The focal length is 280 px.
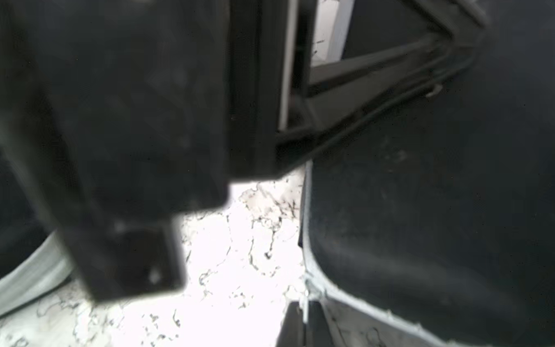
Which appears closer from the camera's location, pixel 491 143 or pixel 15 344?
pixel 491 143

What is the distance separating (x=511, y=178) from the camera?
92 millimetres

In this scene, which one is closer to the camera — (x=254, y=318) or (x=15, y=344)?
(x=254, y=318)

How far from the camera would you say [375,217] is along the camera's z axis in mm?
94

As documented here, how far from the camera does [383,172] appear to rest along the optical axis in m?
0.099

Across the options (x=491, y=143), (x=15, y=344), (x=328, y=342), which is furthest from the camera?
(x=15, y=344)

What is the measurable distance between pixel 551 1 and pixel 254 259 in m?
0.181

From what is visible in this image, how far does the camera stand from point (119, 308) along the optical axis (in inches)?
5.14

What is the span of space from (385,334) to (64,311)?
14.1 centimetres

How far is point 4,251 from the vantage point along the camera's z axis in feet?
0.382

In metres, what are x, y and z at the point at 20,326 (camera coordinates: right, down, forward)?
(-0.117, 0.065, 0.142)

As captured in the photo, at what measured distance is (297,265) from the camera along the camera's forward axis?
11.5cm

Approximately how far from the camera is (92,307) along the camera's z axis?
135 millimetres

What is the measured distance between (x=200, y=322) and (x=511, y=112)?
0.477 ft

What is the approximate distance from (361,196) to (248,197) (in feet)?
0.189

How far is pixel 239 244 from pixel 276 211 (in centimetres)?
2.1

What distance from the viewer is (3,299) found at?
0.121m

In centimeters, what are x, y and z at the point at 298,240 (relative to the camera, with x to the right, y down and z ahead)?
(0.9, 2.6, 11.8)

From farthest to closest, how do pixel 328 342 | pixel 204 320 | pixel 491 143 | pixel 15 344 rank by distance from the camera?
pixel 15 344 > pixel 204 320 > pixel 491 143 > pixel 328 342

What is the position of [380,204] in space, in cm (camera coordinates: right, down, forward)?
(3.7, 1.0, 9.5)

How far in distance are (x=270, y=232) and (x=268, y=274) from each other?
1.6cm

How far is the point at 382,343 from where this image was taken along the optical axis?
97 millimetres

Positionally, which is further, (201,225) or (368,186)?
(201,225)
